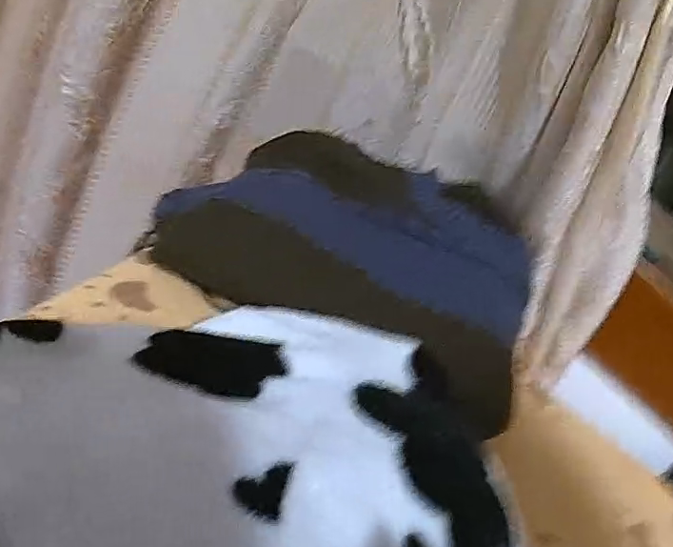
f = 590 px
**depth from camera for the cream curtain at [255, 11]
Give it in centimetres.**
44.4 centimetres

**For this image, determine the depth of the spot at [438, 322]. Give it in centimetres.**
38.9 centimetres

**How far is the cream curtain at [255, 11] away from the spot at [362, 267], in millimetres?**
231 millimetres

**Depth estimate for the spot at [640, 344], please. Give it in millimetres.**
485 millimetres

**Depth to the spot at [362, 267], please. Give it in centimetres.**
39.6 centimetres

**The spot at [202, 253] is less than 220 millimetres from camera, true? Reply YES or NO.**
NO

